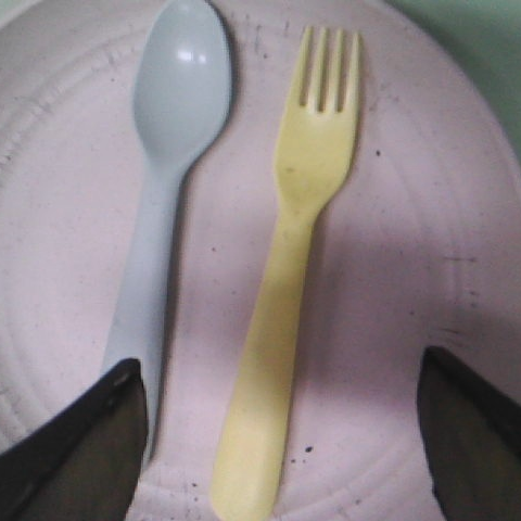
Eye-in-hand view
If the robot picked up the spoon at 181,97, it would carry it to the plate at 426,255 by moving it to the right in the frame.
In this photo, the way the fork at 315,149 must go, left or right, to reach the spoon at 181,97 is left.
In image terms, the vertical direction the fork at 315,149 must move to reach the plate at 426,255 is down.
The answer for where the spoon at 181,97 is vertically in the image relative to the plate at 426,255 is up.
